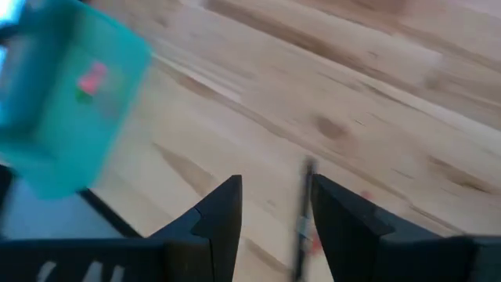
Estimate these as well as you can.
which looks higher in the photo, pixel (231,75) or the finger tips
Pixel (231,75) is higher in the photo.
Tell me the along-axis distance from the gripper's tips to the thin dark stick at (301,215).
5.2 inches in the pointing direction.
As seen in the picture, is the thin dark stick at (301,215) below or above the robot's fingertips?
The thin dark stick at (301,215) appears below the robot's fingertips in the picture.
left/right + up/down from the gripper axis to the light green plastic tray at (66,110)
Shift 12.6 inches left and 1.6 inches down.
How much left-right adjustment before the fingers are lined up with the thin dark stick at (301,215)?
About 1.6 inches right.
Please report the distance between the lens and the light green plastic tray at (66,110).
Depth: 16.2 inches.
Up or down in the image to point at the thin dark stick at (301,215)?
In the picture, down.
